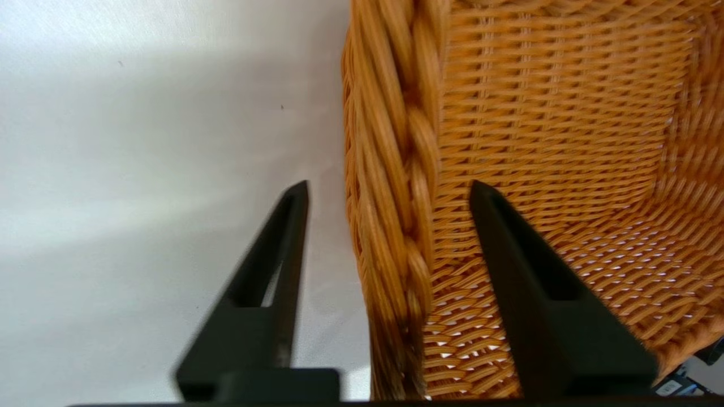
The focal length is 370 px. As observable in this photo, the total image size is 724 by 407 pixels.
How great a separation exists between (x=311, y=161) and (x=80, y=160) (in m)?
0.078

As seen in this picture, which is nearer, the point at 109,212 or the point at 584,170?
the point at 109,212

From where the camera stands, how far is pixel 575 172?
0.209 metres

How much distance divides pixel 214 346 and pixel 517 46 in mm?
171

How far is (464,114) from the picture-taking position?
168mm

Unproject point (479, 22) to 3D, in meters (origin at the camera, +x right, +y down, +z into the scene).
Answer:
(0.048, -0.079, 0.154)

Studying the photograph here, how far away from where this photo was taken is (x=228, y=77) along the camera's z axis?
12.8cm

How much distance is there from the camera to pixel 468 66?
159 millimetres

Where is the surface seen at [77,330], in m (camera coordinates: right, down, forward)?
(-0.106, 0.044, 0.131)

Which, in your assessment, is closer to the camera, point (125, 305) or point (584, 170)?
point (125, 305)

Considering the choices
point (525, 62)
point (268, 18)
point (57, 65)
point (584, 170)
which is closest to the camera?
point (57, 65)

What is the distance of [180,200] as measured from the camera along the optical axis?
0.133 m

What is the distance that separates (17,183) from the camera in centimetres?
11.0

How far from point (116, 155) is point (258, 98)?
51 millimetres

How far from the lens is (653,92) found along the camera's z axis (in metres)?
0.210

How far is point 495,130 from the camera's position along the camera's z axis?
0.177 m

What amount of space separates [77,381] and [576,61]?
0.854 feet

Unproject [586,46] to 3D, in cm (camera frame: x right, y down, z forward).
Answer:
(11.0, -8.2, 18.1)

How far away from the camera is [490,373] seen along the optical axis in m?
0.162

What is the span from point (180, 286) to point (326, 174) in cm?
7.4

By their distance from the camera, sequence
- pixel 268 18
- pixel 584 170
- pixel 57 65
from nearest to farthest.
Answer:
pixel 57 65, pixel 268 18, pixel 584 170

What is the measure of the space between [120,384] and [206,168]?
0.095 metres
